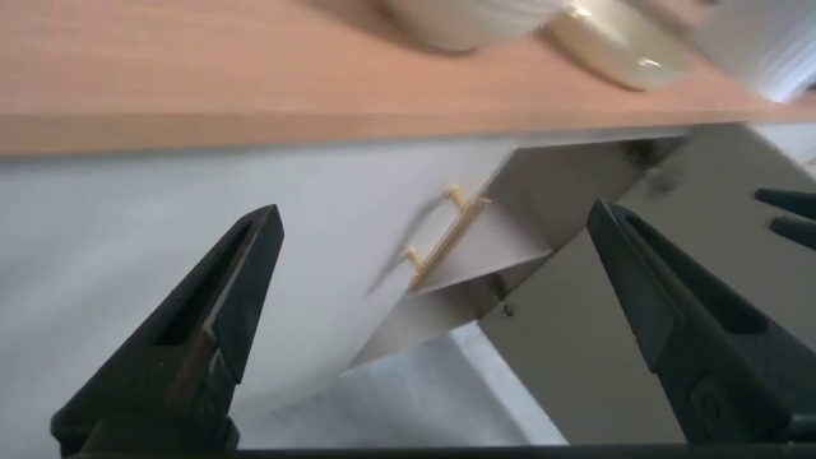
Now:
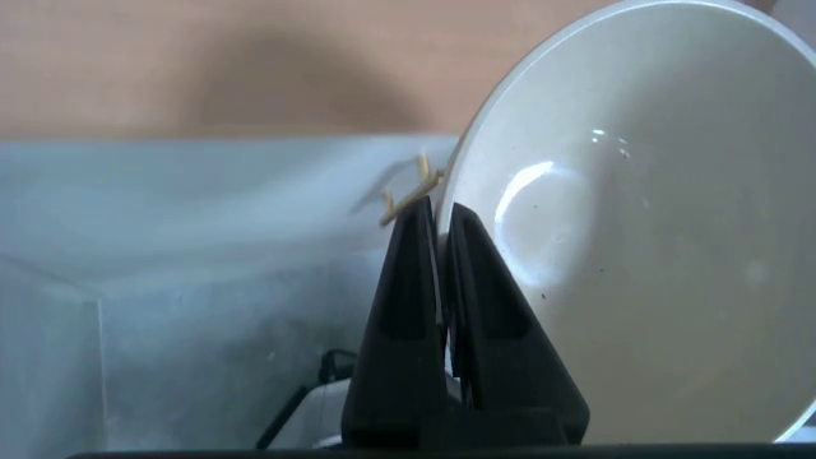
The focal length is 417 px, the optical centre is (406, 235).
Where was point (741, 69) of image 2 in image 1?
out of view
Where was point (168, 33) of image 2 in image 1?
[235, 48]
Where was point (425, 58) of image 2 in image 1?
[470, 70]
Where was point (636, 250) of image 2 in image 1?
out of view
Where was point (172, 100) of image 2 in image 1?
[253, 102]
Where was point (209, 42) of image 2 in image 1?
[277, 55]
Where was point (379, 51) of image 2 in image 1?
[430, 65]
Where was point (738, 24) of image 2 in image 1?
out of view
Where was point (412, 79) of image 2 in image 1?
[467, 86]
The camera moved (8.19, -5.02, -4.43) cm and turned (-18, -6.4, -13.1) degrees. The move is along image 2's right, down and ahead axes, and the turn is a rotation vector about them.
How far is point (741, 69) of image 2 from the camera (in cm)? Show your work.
Same point in image 1: out of view, so can't triangulate
Depth by eye: about 12.6 cm
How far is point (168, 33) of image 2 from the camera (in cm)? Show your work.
Same point in image 1: (235, 48)
Lens distortion: small
With the camera's turn undone = (235, 48) rotated by (18, 6.4, 13.1) degrees = (325, -169)
Parallax in y = -169 - 33 = -202 px
Pixels from centre = -169 - 235 = -404 px
Depth = (focal length * move down - pixels from centre * move ahead) / parallax = (417 * (-5.02) - (-404) * (-4.43)) / (-202) = (-2093.34 - 1789.72) / (-202) = -3883.06 / (-202) = 19.2 cm
